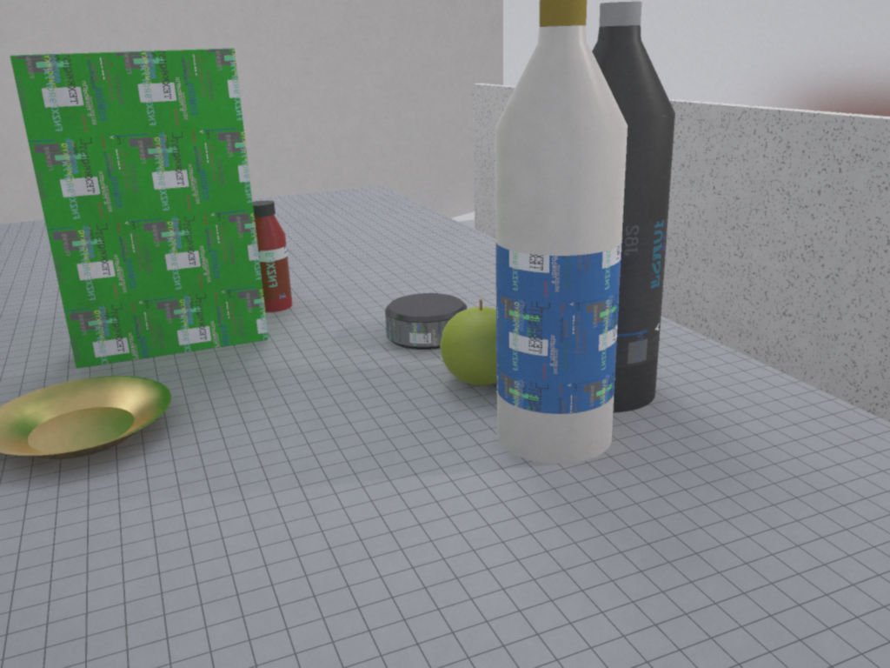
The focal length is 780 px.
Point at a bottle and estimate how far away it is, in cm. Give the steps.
Pixel: (558, 247)
Endpoints: (495, 231), (621, 231)
Apparent size = 621 - 495 = 126 px
Real size ≈ 8.5 cm
Distance from the camera = focal length × real size / apparent size = 780 × 8.5 / 126 = 52.6 cm
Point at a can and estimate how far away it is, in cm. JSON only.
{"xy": [421, 319], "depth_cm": 76.9}
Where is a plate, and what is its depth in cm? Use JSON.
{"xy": [80, 416], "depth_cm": 65.4}
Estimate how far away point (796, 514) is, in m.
0.498
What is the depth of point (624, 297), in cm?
60.5
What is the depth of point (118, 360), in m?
0.774
